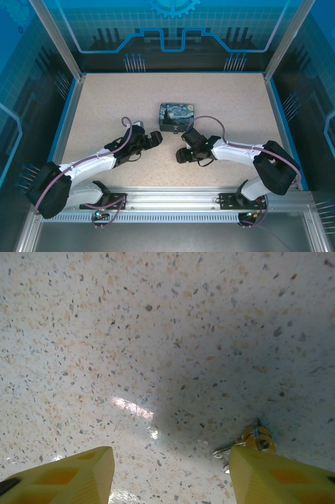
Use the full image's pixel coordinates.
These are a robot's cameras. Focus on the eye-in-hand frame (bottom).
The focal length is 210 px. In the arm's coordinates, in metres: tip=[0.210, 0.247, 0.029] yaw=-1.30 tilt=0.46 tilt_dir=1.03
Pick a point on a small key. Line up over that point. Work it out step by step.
Small key: pixel (253, 440)
Going straight down, the gripper lands at: (183, 439)
Gap right in the image ≈ 0.036 m
Gap up in the image ≈ 0.005 m
Image right, in the arm's axes = (cos(yaw), sin(yaw)) = (cos(-1.30), sin(-1.30)) = (0.267, -0.964)
Image up, in the arm's axes = (-sin(yaw), cos(yaw)) = (0.964, 0.267)
Move = gap right × image right + gap up × image up = 0.036 × (0.267, -0.964) + 0.005 × (0.964, 0.267) = (0.014, -0.033) m
Goal = tip + move = (0.210, 0.247) + (0.014, -0.033) = (0.224, 0.214) m
Length of the move = √(0.014² + (-0.033)²) = 0.036 m
Lined up before moving (within 0.02 m)? 0.036 ≥ 0.02, so no
